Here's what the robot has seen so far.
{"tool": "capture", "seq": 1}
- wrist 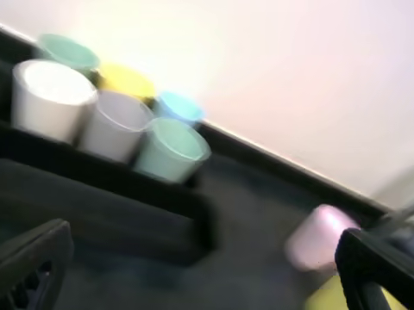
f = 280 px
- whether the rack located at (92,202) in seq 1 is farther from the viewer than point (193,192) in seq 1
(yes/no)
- No
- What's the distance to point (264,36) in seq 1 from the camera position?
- 0.488 m
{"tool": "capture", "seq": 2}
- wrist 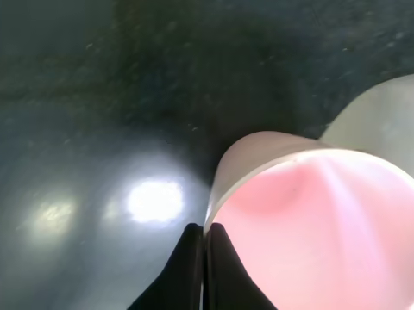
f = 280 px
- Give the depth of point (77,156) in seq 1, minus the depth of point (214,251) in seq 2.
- 0.229 m
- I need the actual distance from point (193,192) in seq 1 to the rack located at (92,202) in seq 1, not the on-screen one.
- 0.128 m
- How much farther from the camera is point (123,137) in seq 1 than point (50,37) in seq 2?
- 0.181 m
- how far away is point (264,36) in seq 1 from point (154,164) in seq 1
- 0.308 m
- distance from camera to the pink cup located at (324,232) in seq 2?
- 0.137 m
